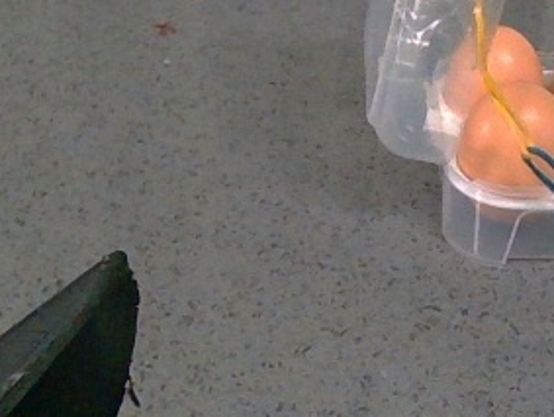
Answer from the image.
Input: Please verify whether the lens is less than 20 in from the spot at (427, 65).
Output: Yes
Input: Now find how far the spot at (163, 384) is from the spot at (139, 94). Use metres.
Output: 0.181 m
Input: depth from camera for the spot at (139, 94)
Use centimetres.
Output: 39.4 cm
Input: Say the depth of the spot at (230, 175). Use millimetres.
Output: 337 mm
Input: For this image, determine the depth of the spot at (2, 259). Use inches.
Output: 11.9 in
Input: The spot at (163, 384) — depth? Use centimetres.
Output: 25.4 cm
